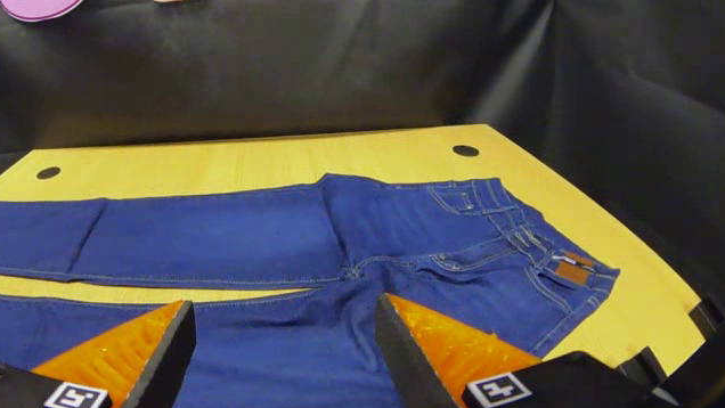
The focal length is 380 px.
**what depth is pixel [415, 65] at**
~70.7 centimetres.

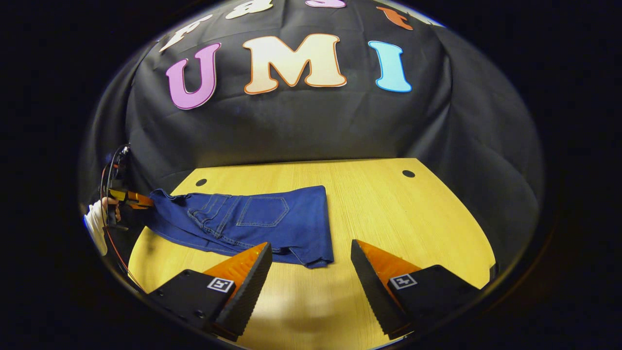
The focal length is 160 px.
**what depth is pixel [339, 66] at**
~38.2 centimetres.

